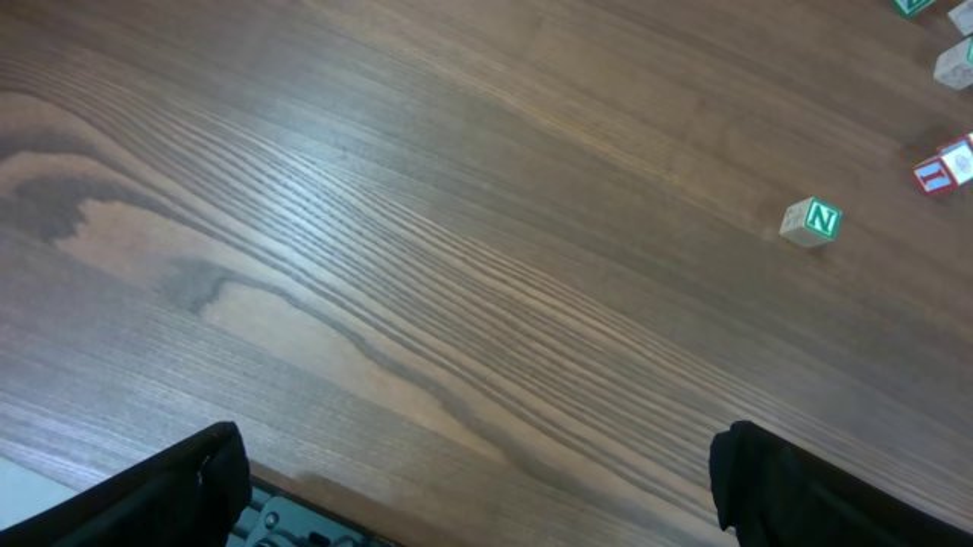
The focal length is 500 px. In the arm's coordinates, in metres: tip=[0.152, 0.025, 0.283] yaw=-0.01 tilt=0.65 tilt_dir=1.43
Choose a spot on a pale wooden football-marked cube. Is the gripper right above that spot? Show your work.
Pale wooden football-marked cube: at (812, 218)
Going straight down, the gripper lands at: (449, 387)
Gap right in the image ≈ 0.301 m
Gap up in the image ≈ 0.142 m
Image right, in the arm's axes = (cos(yaw), sin(yaw)) = (cos(-0.01), sin(-0.01)) = (1.000, -0.010)
Image up, in the arm's axes = (-sin(yaw), cos(yaw)) = (0.010, 1.000)
Move = gap right × image right + gap up × image up = 0.301 × (1.000, -0.010) + 0.142 × (0.010, 1.000) = (0.302, 0.139) m
Goal = tip + move = (0.152, 0.025) + (0.302, 0.139) = (0.454, 0.164) m
Distance to move = √(0.302² + 0.139²) = 0.332 m
Lined up (within 0.02 m)? 0.332 ≥ 0.02, so no
